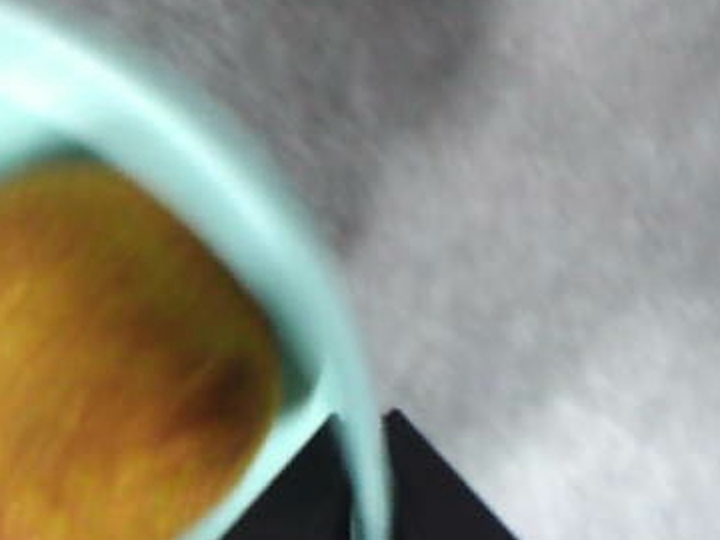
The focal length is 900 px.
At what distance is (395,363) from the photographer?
147 mm

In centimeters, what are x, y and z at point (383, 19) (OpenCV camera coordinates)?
(0.3, -3.6, 12.8)

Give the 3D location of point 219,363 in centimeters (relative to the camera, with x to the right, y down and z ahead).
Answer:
(-1.8, 1.2, 11.6)

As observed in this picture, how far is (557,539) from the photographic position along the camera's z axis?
0.152m

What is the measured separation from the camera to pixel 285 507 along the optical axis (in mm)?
96

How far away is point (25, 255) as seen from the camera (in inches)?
4.38

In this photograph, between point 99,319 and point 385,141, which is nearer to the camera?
point 99,319

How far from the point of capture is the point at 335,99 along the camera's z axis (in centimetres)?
13.3

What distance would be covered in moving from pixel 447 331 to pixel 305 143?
0.037m

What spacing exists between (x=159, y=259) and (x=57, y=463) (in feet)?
0.089

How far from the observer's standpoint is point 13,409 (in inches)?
4.25

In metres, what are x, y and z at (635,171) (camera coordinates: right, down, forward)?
(0.039, -0.014, 0.128)

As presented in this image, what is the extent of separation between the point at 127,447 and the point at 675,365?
81 millimetres

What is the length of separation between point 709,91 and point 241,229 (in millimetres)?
67

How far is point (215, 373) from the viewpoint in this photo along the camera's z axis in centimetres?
11.5

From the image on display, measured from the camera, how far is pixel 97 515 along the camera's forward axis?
11.1 cm

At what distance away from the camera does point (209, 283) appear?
0.118 metres

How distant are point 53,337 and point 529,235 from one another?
0.225ft

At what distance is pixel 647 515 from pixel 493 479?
2.5 centimetres

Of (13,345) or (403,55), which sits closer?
(13,345)

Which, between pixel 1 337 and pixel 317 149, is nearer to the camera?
pixel 1 337
